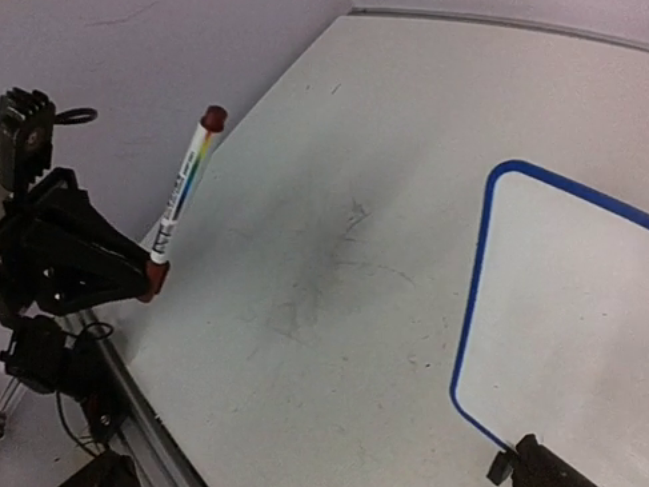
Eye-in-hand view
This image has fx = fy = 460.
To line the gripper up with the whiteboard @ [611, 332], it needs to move 14.8 centimetres right.
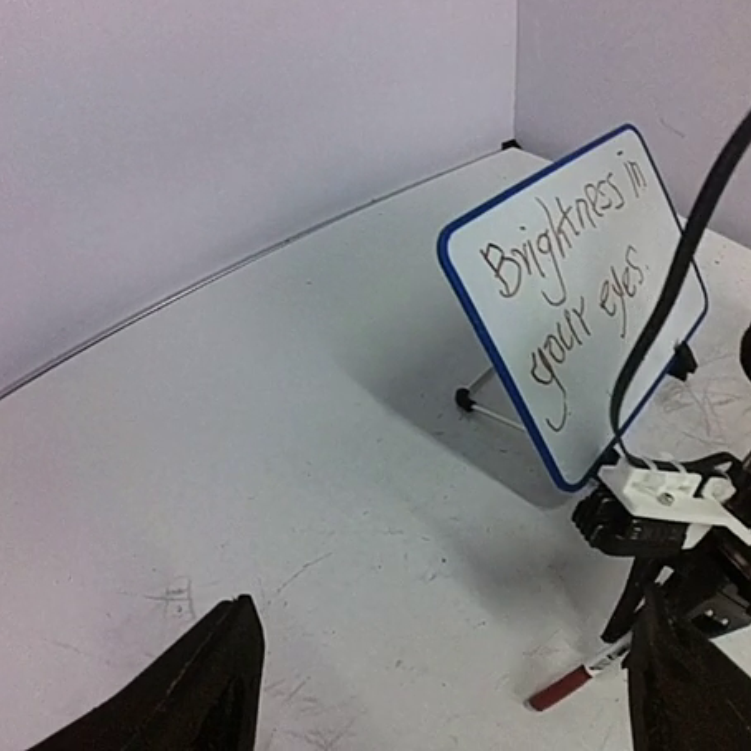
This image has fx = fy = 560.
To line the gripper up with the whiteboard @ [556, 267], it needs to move 7.5 centimetres right.
